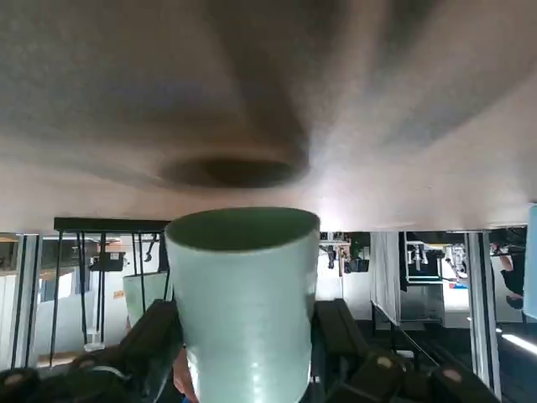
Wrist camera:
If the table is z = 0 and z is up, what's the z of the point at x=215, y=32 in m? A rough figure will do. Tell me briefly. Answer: Measured up from the table, the point at x=215, y=32 is at 0.00 m.
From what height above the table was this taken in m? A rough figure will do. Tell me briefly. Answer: The camera is 0.03 m above the table.
